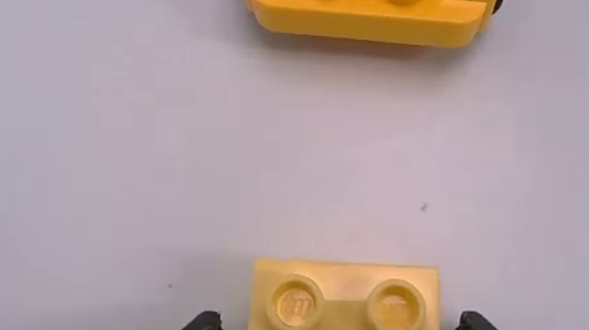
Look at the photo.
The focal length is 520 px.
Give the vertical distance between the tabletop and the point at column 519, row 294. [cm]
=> 0.0
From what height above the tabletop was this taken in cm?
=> 10.8
